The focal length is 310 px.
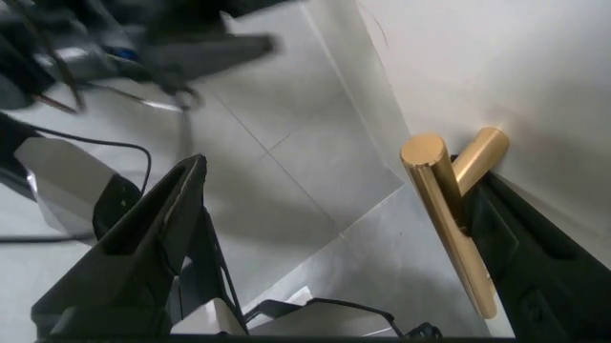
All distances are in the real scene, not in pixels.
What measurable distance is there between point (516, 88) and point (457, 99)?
0.176 feet

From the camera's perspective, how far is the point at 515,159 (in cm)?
18.5

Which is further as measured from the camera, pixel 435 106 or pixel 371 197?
pixel 371 197

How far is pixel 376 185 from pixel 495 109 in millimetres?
639

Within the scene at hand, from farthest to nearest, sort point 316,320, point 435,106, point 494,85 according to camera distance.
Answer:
1. point 316,320
2. point 435,106
3. point 494,85

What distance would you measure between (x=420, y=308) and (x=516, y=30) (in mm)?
682

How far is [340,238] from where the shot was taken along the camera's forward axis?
897mm

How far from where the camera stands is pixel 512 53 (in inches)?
5.56

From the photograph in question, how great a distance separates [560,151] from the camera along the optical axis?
15.2 centimetres

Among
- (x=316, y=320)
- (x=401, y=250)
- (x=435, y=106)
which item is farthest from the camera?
(x=401, y=250)

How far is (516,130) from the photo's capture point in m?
0.171

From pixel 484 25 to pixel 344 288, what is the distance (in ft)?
2.517

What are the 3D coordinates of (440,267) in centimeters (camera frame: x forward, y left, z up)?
(70.9, -31.1, -22.0)

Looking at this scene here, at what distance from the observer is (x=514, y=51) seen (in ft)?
0.458

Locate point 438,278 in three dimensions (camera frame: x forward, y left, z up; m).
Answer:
(0.697, -0.301, -0.243)

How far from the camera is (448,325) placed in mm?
638

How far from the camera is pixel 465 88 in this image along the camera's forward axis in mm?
190

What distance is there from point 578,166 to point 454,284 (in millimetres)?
616

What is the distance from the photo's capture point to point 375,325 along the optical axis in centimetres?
50.0

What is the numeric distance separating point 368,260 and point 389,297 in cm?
11.2

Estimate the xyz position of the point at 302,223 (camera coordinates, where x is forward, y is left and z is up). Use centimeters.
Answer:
(81.8, 0.7, -13.7)

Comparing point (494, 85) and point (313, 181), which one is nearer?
point (494, 85)

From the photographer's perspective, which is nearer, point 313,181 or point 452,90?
point 452,90
